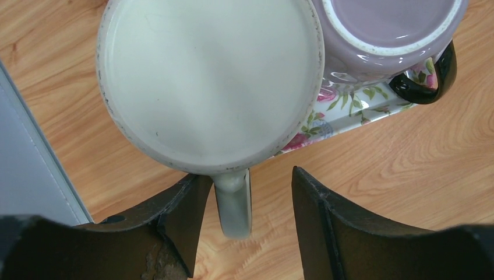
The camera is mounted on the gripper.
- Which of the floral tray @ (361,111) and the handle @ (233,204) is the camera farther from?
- The floral tray is more distant.
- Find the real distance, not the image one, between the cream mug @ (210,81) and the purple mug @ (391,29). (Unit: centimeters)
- roughly 9.5 centimeters
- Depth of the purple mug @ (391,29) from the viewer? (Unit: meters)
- It's 0.126 meters away.
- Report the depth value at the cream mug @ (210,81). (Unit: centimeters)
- 10.7 centimeters from the camera.
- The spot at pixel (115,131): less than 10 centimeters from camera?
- No
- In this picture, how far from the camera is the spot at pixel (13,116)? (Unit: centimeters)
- That's 26.5 centimeters.
